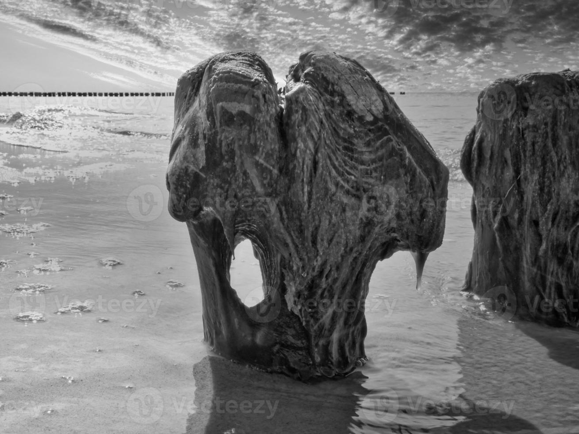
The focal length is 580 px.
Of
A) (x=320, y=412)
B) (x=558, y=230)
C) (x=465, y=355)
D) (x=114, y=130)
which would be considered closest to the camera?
(x=320, y=412)

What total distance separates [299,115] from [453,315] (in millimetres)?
1973

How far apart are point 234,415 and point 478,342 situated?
5.38 ft

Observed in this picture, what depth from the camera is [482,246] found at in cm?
409

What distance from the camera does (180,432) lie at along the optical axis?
221 cm

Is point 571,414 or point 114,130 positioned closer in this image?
point 571,414

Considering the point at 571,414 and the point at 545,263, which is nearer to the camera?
the point at 571,414

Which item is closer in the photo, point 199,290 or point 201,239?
point 201,239

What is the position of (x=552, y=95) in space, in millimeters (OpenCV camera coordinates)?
(1655, -766, 3664)

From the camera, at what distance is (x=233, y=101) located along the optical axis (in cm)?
240

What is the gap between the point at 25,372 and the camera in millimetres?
2481

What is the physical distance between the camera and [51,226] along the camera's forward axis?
4.97 meters

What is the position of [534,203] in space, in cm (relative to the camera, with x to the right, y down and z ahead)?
(158, -9, 375)

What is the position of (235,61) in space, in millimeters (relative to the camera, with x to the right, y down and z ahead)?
(-243, -694, 2616)

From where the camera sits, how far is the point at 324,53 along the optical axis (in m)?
2.73

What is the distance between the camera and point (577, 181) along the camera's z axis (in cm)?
368

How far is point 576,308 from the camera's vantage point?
149 inches

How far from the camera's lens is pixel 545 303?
148 inches

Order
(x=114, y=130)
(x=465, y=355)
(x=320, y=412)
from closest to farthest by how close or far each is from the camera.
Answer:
(x=320, y=412) < (x=465, y=355) < (x=114, y=130)

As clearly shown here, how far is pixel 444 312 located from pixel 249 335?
1.62 metres

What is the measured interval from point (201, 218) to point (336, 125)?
2.39 feet

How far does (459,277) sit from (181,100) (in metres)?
2.78

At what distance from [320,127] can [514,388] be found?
5.10 ft
